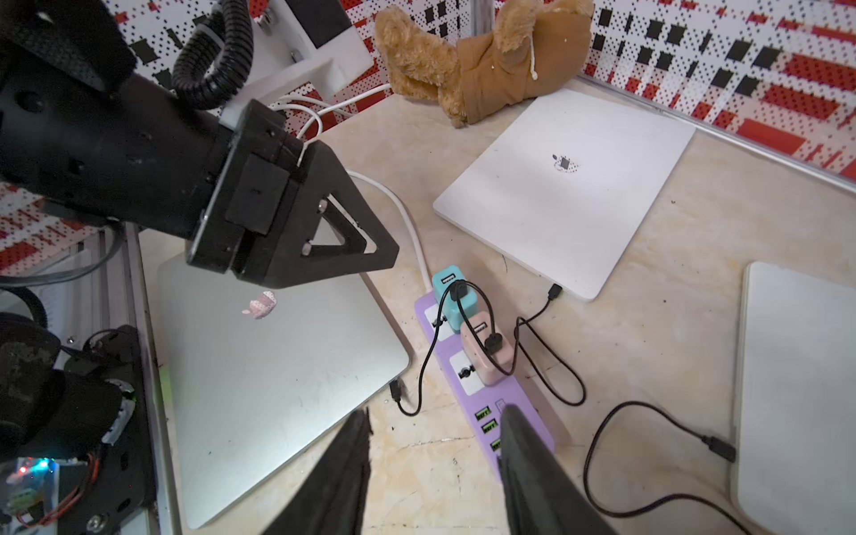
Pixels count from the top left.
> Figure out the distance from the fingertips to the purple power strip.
Around 0.160m.
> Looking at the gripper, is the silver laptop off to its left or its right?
Left.
